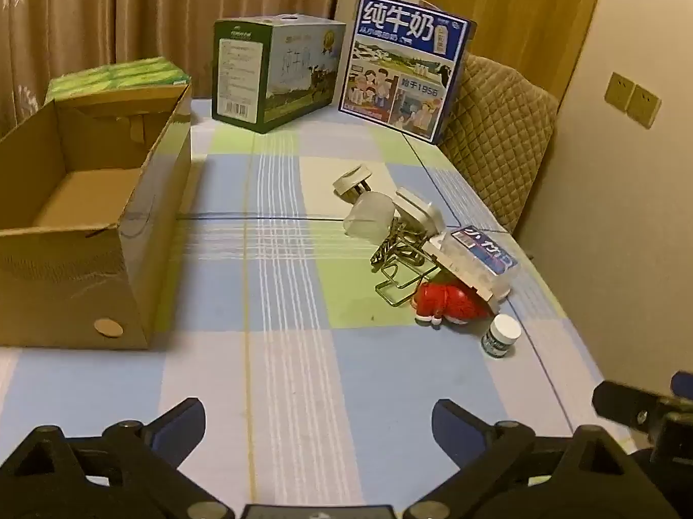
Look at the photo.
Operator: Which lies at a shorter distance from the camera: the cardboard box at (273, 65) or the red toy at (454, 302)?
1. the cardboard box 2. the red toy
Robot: 2
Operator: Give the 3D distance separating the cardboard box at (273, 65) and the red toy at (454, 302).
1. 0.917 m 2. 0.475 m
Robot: 2
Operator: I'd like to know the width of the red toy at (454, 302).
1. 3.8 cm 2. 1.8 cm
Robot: 1
